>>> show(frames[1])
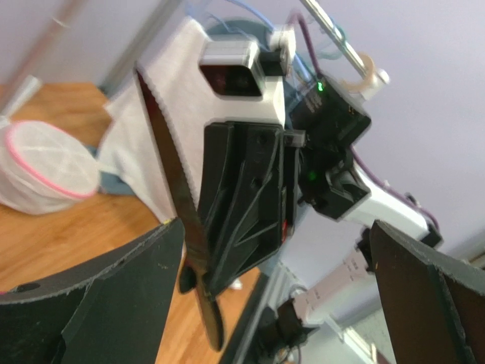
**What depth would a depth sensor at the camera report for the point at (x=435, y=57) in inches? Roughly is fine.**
29

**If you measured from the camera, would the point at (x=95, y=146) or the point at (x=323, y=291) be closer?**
point at (x=323, y=291)

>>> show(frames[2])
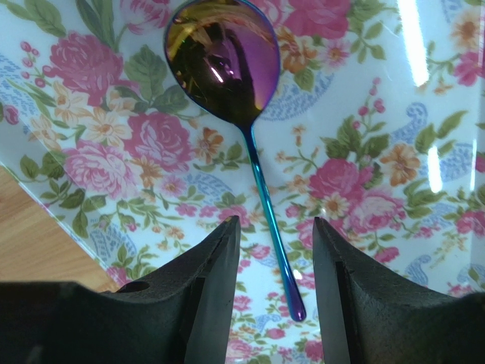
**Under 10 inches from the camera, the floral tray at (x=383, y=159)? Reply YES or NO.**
YES.

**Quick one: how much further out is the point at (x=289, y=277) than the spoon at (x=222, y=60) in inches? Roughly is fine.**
4

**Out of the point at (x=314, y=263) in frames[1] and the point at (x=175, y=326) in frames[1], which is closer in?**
point at (x=175, y=326) in frames[1]

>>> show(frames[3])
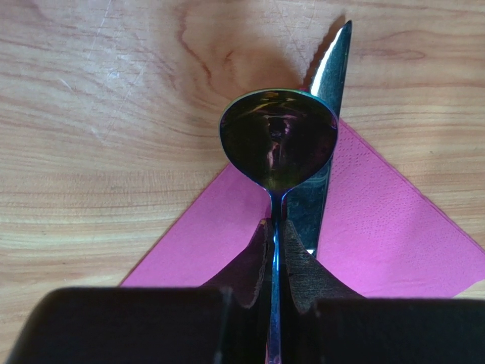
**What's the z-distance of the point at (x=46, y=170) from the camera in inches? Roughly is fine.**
5

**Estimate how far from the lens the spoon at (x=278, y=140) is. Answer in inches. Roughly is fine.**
5

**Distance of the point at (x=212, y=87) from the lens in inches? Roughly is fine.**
5

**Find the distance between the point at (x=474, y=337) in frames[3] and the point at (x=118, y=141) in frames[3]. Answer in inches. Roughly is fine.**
5

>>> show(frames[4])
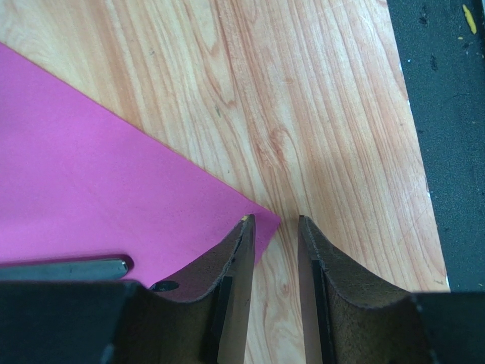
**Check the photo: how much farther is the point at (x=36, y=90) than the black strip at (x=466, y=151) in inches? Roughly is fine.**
2

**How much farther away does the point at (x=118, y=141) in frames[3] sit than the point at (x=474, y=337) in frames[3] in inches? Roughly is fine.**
4

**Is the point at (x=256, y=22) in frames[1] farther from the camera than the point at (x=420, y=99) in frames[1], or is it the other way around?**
point at (x=420, y=99) in frames[1]

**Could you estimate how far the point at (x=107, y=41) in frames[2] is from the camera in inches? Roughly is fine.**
5

